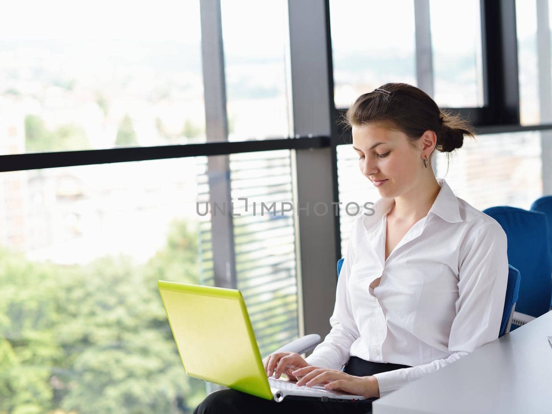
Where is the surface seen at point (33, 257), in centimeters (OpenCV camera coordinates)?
(-88, 18, 223)

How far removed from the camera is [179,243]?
265cm

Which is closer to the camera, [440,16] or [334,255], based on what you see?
[334,255]

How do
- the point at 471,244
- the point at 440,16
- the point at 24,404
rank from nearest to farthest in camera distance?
1. the point at 471,244
2. the point at 24,404
3. the point at 440,16

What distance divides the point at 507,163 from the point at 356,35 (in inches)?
86.0

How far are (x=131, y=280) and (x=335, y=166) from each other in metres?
1.01

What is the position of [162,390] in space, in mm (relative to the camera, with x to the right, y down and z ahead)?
(-500, 809, 2692)

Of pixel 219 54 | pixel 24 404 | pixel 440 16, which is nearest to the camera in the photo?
pixel 24 404

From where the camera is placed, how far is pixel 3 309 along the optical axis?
7.06 feet

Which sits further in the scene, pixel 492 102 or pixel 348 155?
pixel 492 102

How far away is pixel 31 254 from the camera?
223 cm

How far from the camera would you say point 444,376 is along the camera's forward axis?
138 centimetres

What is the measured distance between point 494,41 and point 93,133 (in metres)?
3.25

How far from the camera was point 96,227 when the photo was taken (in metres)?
2.40

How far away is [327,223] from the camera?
111 inches

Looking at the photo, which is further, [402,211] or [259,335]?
[259,335]

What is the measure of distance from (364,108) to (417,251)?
476mm

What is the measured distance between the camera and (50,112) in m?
2.25

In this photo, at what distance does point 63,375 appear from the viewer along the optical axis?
2337 millimetres

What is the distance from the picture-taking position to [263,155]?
2.85 m

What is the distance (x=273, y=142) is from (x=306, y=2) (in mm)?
666

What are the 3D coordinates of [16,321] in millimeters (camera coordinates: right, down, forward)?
(-925, 407, 2190)

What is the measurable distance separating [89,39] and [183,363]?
1.33 m
